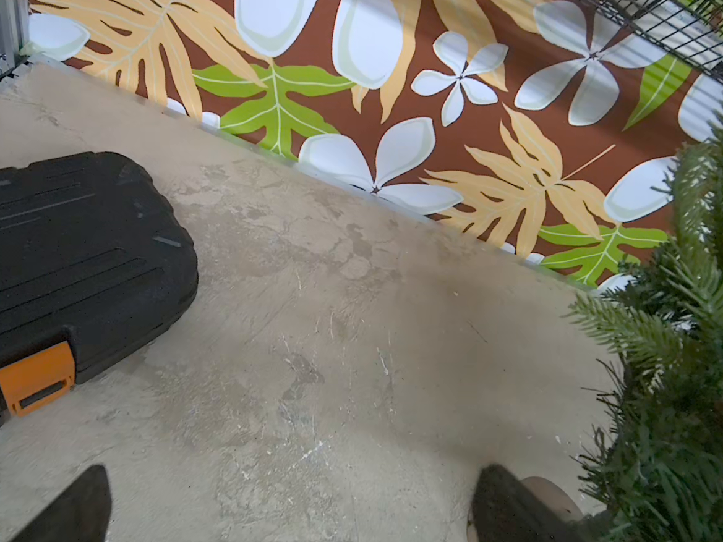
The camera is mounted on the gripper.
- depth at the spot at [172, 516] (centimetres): 24.9
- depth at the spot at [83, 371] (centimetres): 23.8
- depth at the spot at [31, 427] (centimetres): 23.3
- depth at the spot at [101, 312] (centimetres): 22.8
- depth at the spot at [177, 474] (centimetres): 26.2
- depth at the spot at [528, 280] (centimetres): 60.2
